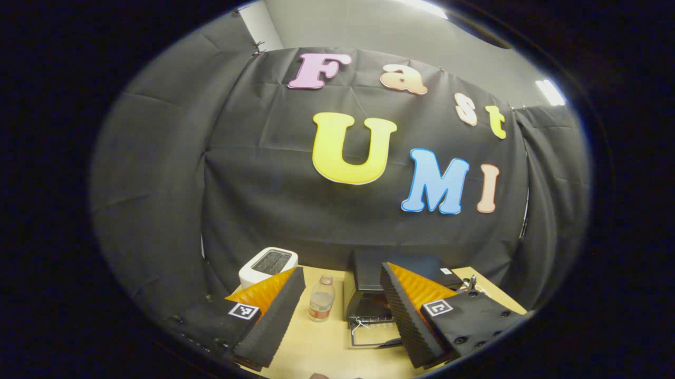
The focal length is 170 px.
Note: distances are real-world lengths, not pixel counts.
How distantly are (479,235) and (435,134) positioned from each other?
0.72m

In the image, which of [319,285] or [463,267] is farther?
[463,267]

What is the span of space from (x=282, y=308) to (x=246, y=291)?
3.0cm

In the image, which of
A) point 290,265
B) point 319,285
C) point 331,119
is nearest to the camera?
point 319,285

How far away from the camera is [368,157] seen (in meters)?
0.69

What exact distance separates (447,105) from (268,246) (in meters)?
1.30

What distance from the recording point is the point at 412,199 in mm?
707

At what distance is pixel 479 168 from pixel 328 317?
1.09 metres

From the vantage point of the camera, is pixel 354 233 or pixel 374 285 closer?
pixel 374 285

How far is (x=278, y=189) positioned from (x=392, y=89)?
0.80 metres

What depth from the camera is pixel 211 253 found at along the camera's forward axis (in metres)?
0.75

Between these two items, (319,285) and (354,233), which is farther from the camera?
(354,233)

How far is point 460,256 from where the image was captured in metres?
0.75

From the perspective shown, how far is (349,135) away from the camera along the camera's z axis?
0.70 metres

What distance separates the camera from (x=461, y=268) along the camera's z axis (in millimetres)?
742

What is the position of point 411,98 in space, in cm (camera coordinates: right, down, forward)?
(37.9, -56.8, 67.9)

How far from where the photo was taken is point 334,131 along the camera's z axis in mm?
683

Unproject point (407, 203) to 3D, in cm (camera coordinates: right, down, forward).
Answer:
(30.7, 4.7, 70.7)

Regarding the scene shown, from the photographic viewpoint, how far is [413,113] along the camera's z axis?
688 mm

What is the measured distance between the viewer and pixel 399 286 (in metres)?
0.10

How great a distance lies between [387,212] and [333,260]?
362 millimetres

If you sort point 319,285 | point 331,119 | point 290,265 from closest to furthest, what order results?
point 319,285, point 290,265, point 331,119

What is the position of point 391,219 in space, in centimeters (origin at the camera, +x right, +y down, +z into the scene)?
(23.4, 12.6, 71.2)
